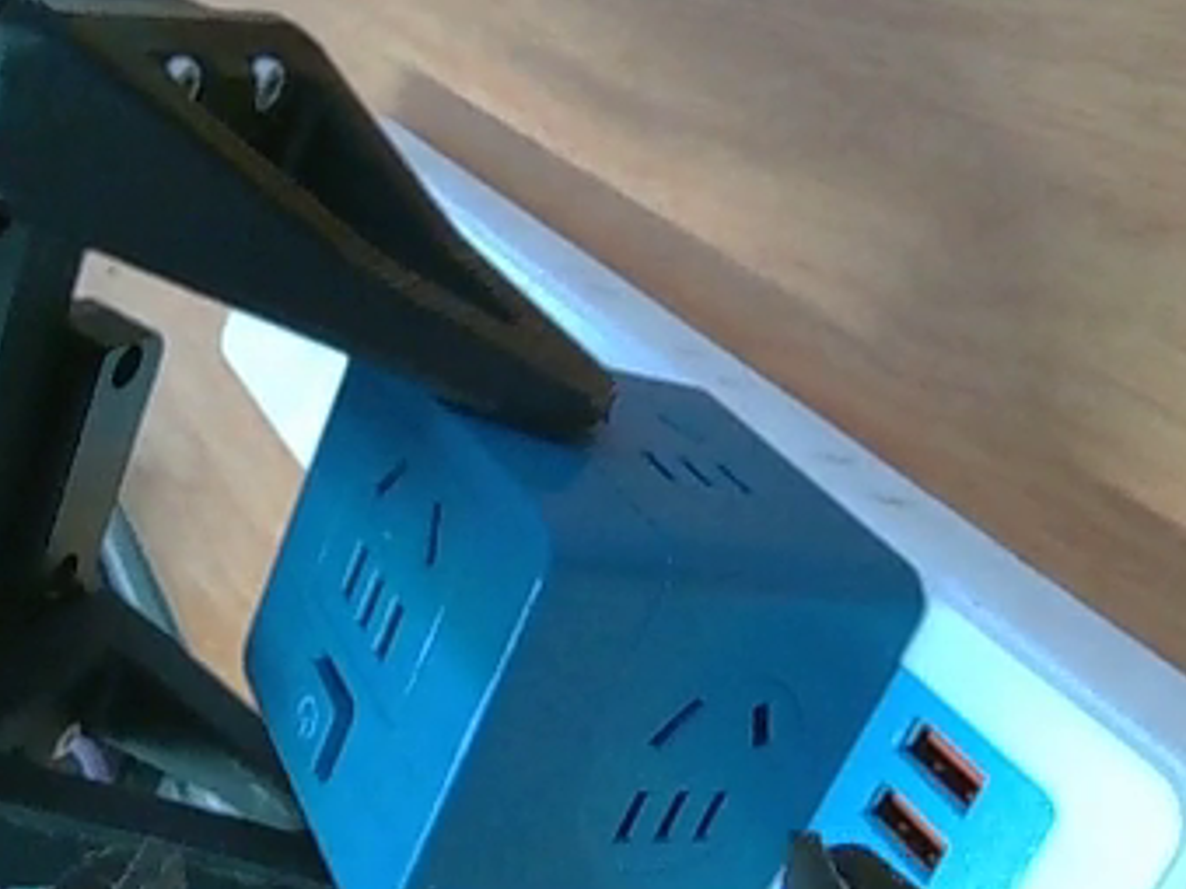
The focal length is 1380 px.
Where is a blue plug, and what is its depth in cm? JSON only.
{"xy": [568, 684], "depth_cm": 15.2}
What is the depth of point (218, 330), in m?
0.493
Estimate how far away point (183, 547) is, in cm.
49.0
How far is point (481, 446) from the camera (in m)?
0.158
